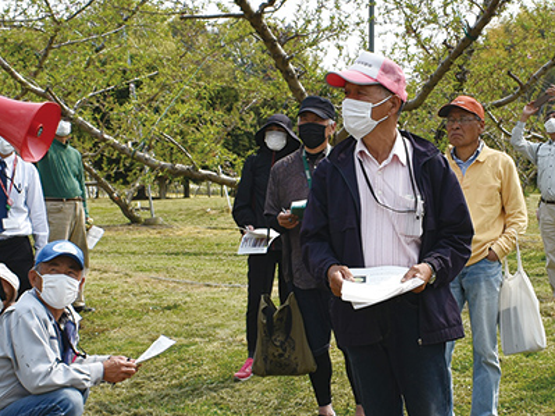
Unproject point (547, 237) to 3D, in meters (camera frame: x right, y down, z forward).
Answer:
(3.04, 0.33, 11.47)

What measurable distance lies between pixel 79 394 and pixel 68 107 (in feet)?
20.9

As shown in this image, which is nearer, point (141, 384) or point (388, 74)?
point (388, 74)

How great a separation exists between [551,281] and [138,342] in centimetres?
465

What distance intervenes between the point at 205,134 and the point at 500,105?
3.47 metres

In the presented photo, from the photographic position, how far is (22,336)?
5.40 meters

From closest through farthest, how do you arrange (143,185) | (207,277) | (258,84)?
1. (258,84)
2. (207,277)
3. (143,185)

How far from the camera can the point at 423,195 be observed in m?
4.52

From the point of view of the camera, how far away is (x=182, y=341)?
9966 millimetres

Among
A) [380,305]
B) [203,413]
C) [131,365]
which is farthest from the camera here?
[203,413]

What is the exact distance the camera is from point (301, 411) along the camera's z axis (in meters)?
7.32

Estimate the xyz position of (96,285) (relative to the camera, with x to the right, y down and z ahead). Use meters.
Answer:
(-2.31, 1.01, 13.72)

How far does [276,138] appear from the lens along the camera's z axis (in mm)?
7548

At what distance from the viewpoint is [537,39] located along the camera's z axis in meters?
13.6

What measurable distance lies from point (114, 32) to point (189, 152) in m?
1.77

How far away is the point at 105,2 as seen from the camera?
12.8m

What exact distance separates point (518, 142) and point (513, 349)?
5.21 metres

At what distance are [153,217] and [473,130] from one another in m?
20.6

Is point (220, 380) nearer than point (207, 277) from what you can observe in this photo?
Yes

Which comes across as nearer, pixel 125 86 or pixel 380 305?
pixel 380 305

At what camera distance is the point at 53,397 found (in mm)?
5419

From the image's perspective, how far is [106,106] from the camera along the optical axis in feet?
43.7

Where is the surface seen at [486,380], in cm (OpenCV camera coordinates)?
(127, 105, 623)
